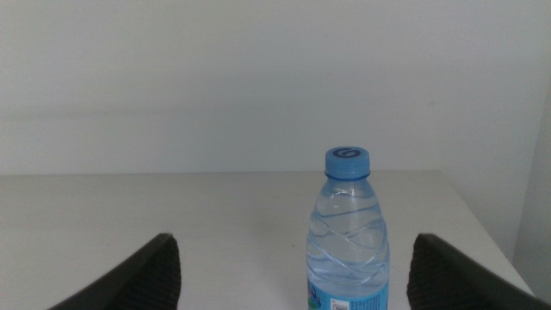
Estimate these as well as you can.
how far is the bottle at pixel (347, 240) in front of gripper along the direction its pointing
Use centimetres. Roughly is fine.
14

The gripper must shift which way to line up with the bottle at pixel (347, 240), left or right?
right

